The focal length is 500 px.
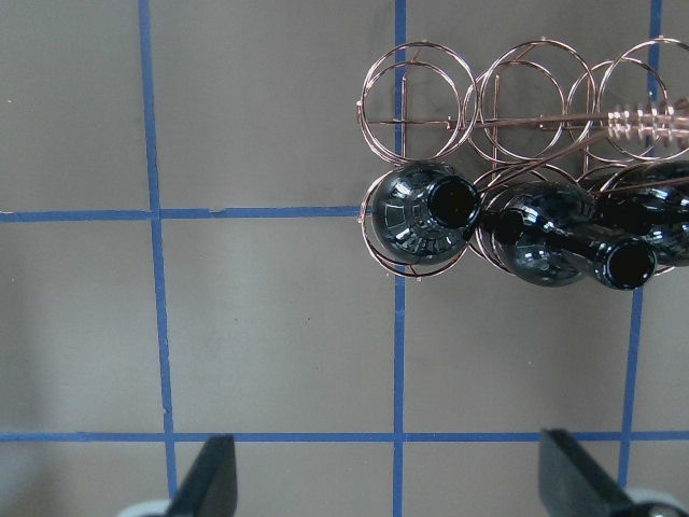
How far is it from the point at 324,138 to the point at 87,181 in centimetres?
23.9

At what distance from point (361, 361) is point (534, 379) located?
18.0 centimetres

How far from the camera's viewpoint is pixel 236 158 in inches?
19.18

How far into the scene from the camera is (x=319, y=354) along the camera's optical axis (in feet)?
1.690

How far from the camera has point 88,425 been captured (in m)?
0.532

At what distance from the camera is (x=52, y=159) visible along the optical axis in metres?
0.491

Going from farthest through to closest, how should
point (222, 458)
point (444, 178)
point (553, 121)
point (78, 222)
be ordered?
point (78, 222) > point (553, 121) > point (444, 178) > point (222, 458)

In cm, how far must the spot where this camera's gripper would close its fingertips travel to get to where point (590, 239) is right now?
16.8

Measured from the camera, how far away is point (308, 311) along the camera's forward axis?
508mm

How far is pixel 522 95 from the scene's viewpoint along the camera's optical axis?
18.60 inches

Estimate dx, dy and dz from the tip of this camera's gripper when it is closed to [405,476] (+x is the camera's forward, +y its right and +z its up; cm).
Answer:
(37.3, 4.8, -17.7)

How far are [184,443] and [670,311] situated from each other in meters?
0.522

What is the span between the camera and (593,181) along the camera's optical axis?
0.441 meters

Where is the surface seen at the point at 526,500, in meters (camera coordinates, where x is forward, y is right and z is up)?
(0.534, 0.190, -0.264)

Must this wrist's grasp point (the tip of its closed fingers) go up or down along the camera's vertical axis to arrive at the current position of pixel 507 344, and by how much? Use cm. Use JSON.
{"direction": "down", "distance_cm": 3.1}

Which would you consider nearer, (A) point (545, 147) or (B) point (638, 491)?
(A) point (545, 147)

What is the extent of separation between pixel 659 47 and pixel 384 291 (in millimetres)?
346

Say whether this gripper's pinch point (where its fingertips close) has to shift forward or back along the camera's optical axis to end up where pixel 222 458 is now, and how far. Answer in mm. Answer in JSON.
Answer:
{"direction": "back", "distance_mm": 30}

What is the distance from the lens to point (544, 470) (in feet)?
0.462

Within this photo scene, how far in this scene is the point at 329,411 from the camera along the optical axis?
20.63 inches

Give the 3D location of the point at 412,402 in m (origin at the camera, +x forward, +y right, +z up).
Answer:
(0.520, 0.065, -0.154)

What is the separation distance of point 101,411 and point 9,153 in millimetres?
281

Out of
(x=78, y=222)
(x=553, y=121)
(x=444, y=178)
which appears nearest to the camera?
(x=444, y=178)

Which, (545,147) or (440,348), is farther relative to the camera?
(440,348)

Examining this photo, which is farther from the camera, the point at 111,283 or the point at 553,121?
the point at 111,283

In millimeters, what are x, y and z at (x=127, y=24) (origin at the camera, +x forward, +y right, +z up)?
(470, -212, 219)

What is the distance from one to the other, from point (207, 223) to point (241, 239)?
3.8cm
